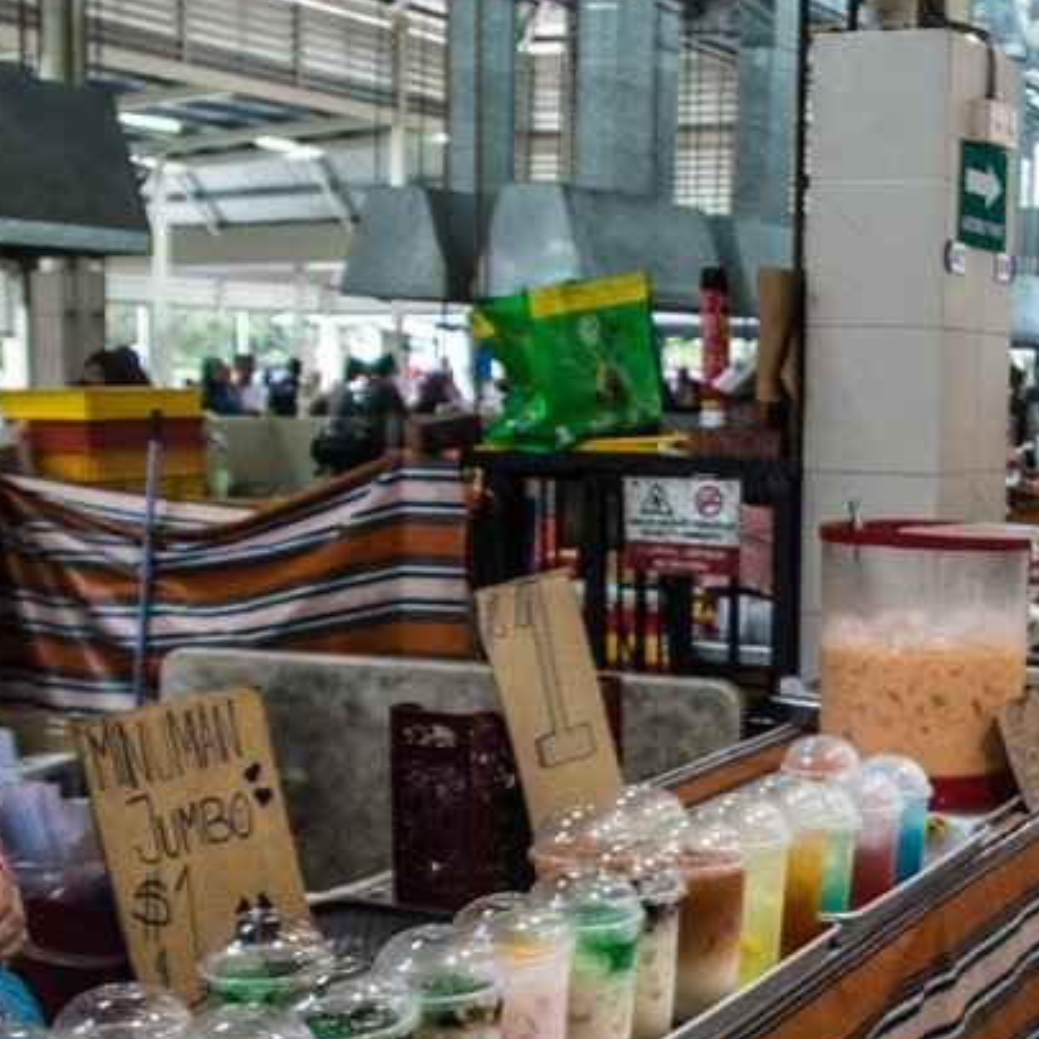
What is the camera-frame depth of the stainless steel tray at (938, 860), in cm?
299.9
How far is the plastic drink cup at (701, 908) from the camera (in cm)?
226.6
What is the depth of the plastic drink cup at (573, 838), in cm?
234.6
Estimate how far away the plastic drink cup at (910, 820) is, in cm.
297.3
